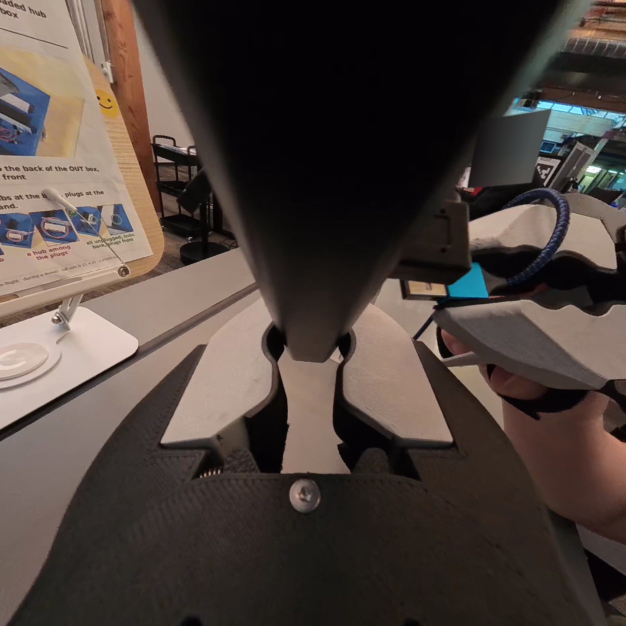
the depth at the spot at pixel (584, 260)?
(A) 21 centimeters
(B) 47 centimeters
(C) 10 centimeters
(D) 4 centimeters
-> (C)
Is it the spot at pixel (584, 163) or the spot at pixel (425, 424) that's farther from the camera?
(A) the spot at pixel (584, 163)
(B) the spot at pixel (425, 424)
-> (A)
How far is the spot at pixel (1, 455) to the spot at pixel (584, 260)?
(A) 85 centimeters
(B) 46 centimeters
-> (B)
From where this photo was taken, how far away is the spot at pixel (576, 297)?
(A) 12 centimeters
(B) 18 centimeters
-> (A)
